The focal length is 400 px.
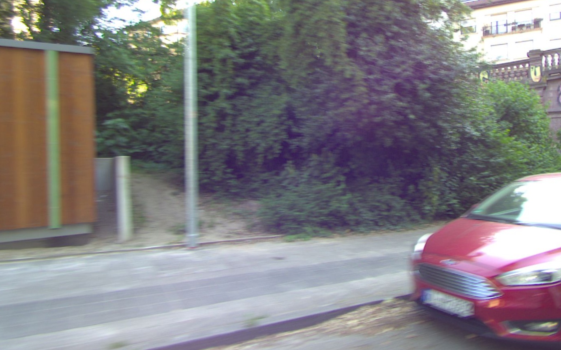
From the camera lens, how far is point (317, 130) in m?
7.87

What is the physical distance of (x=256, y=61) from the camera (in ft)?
35.0

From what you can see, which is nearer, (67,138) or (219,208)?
(67,138)

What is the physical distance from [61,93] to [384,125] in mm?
5830

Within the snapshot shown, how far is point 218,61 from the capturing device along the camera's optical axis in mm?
9579

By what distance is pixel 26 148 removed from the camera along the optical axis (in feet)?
21.3

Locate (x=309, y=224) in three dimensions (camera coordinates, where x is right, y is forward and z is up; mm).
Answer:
(596, 7958, -939)

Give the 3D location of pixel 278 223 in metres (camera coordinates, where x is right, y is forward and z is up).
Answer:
(-0.02, 7.83, -0.90)

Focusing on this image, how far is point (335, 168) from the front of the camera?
10293 mm

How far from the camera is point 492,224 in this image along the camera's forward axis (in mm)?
3638

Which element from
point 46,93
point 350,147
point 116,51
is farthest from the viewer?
point 116,51

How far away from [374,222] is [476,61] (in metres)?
4.00

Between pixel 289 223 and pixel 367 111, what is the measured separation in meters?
2.60

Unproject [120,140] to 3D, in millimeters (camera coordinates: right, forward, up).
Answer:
(-4612, 12100, 972)

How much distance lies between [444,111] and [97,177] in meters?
8.04

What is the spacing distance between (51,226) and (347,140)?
5.42 m

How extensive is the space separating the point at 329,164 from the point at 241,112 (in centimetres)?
236

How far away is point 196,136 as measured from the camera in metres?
9.40

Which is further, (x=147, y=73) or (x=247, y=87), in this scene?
(x=147, y=73)

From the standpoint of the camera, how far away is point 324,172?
893 centimetres

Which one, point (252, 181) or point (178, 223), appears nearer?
point (178, 223)

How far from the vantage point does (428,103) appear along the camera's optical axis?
338 inches

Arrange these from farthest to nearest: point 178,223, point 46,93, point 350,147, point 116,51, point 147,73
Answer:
point 147,73, point 116,51, point 350,147, point 178,223, point 46,93
